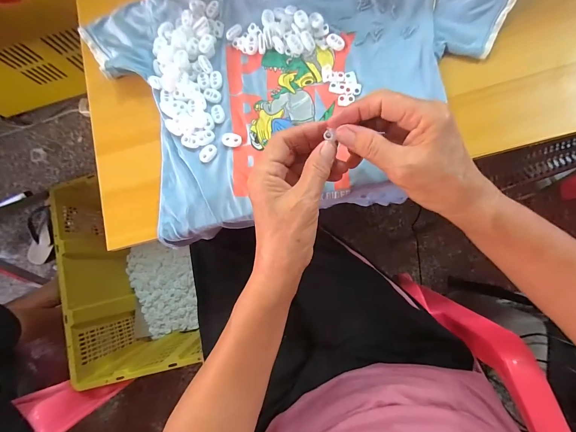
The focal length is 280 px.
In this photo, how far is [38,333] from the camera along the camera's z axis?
0.86m

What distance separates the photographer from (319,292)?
456 millimetres

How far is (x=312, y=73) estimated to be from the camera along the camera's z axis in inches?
13.08

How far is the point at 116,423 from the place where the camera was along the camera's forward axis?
84.4cm

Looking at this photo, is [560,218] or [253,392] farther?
[560,218]

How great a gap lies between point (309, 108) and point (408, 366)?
13.34 inches

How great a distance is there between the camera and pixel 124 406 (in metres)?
0.85

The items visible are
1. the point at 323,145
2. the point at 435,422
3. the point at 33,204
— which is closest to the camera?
the point at 323,145

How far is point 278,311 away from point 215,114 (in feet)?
0.77

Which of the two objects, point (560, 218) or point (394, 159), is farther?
point (560, 218)

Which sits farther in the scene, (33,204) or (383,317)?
(33,204)

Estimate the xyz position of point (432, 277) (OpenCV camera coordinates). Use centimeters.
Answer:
(40.3, 17.1, 78.1)

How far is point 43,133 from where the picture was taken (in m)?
1.00

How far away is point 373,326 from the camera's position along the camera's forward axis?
427 mm

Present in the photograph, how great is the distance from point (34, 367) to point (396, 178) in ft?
3.83

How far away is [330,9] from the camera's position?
1.104 feet

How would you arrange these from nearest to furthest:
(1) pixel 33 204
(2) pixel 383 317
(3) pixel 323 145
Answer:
(3) pixel 323 145 → (2) pixel 383 317 → (1) pixel 33 204

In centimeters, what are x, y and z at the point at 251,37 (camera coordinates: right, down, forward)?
(-4.5, -21.8, 34.1)

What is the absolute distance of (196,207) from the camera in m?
0.33

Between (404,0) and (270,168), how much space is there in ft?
0.91

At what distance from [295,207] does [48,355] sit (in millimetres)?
1104

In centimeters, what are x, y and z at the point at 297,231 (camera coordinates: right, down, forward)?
(0.7, 1.2, 22.3)

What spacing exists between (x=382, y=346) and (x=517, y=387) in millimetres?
154
